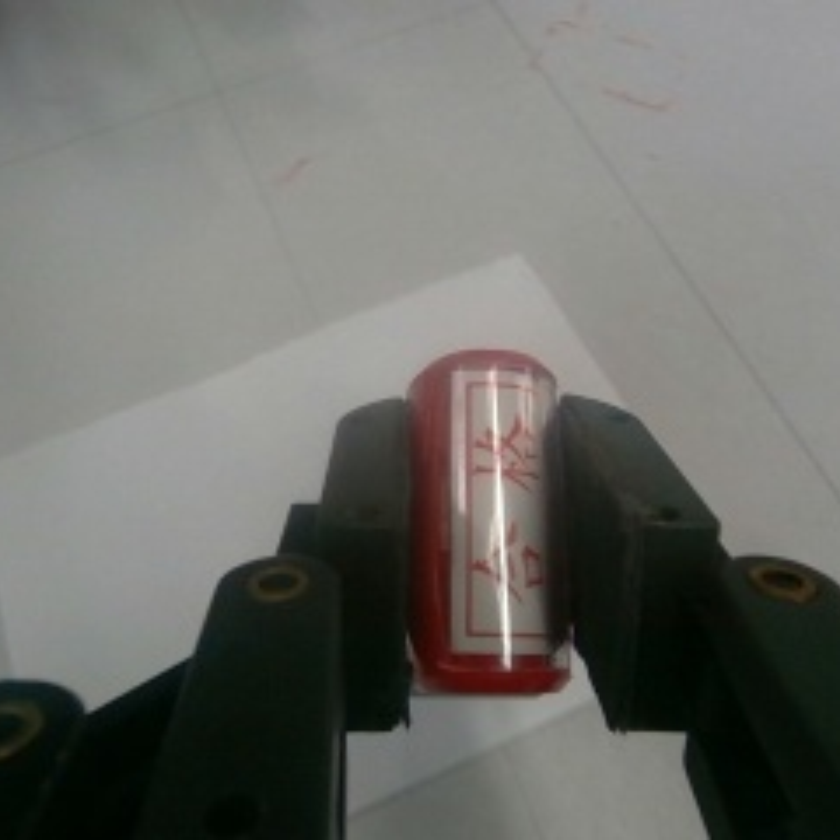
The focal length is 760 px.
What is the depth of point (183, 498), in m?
0.174
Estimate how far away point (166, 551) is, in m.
0.170
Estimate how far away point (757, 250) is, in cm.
19.7
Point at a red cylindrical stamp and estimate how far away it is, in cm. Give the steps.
Location: (484, 551)
Opposite edges: (490, 351), (490, 691)
Apparent span = 691 − 351 = 340 px
True span ≈ 4.0 cm
Depth = focal length × true span / apparent span = 760 × 4.0 / 340 = 8.9 cm
